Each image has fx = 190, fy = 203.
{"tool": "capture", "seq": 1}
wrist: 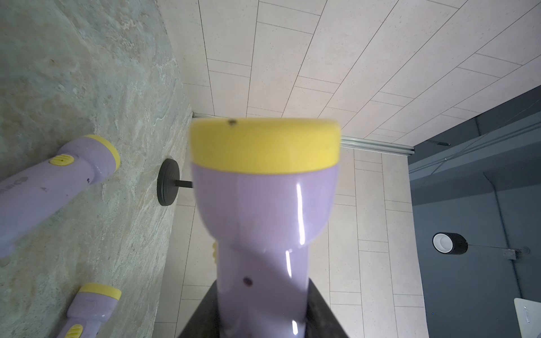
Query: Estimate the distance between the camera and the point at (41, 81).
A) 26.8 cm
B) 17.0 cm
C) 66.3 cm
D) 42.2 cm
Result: B
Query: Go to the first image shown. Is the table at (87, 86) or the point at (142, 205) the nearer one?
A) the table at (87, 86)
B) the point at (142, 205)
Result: A
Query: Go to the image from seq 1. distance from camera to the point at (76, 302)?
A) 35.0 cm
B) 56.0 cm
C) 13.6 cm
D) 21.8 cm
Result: D
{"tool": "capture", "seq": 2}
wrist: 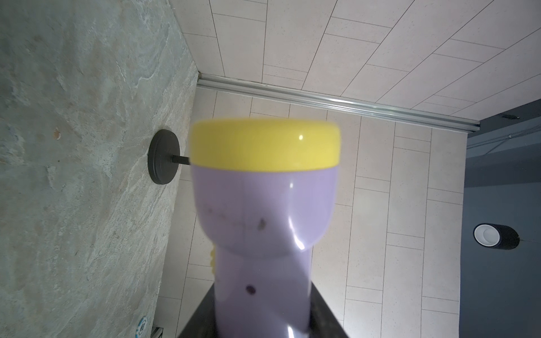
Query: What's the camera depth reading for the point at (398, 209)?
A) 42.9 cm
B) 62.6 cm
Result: B
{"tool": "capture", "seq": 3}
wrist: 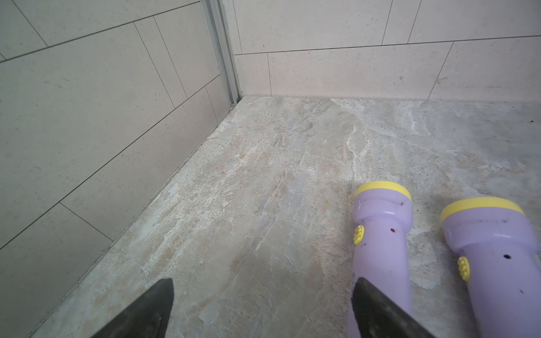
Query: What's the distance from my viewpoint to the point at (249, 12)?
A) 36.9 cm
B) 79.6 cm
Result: A
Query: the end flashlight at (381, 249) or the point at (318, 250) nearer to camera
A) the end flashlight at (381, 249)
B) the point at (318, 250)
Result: A
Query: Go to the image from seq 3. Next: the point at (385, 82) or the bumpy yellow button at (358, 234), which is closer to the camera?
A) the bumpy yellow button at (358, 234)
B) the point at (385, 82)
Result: A
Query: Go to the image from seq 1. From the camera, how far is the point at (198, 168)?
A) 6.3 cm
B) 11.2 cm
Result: A
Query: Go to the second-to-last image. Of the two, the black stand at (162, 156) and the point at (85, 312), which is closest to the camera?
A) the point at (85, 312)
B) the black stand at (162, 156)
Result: A
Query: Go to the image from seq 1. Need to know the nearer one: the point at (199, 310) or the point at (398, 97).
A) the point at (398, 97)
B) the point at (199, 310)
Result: B
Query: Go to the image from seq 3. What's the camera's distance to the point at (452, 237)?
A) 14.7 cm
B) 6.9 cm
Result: A
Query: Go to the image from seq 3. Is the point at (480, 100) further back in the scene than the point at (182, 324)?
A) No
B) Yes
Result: B
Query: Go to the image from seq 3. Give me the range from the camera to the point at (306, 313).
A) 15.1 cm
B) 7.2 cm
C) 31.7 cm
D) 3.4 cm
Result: A
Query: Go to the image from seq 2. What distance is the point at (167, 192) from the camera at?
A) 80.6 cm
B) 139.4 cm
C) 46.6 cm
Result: C
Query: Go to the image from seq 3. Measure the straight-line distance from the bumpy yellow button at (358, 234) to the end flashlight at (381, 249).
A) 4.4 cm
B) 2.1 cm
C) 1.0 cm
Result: B
